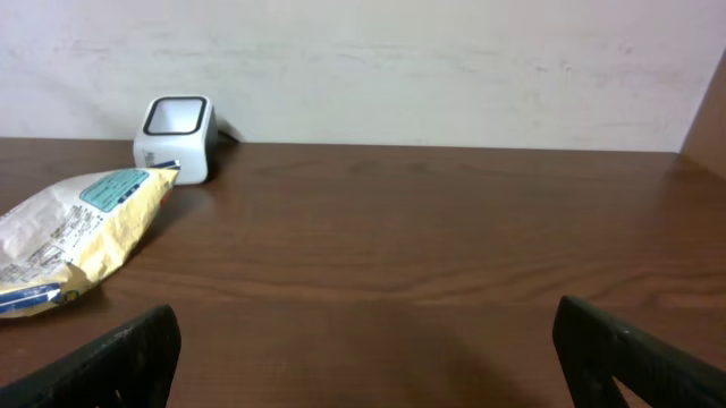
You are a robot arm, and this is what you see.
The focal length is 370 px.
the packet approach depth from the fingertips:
0.208 m
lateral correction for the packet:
left
